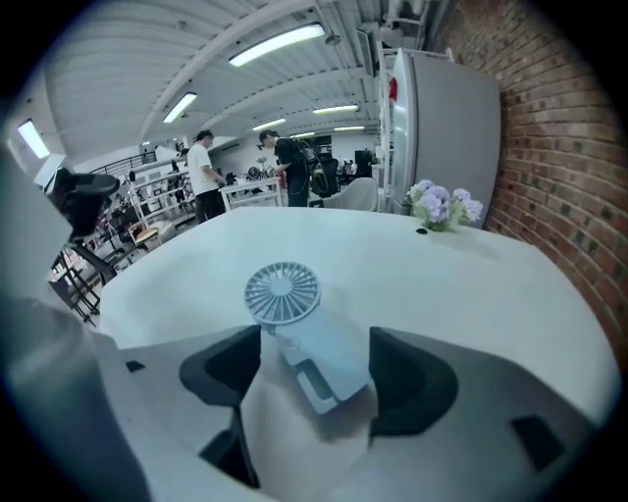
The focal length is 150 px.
How far back from the lens is the spot at pixel (x=346, y=168)?
[A] 87.1 inches
[B] 208.1 inches
[C] 134.6 inches
[D] 321.5 inches
=> [B]
How far away does the spot at pixel (x=331, y=283) sit from the point where this was shot?
[A] 11.0 inches
[B] 7.7 inches
=> [B]
The spot at pixel (x=279, y=221) and the spot at pixel (x=219, y=270): which one is nearer to the camera?
[A] the spot at pixel (x=219, y=270)
[B] the spot at pixel (x=279, y=221)
=> [A]
Is the spot at pixel (x=370, y=256) or is the spot at pixel (x=254, y=385) the farther one from the camera?
[A] the spot at pixel (x=254, y=385)
[B] the spot at pixel (x=370, y=256)
=> [B]
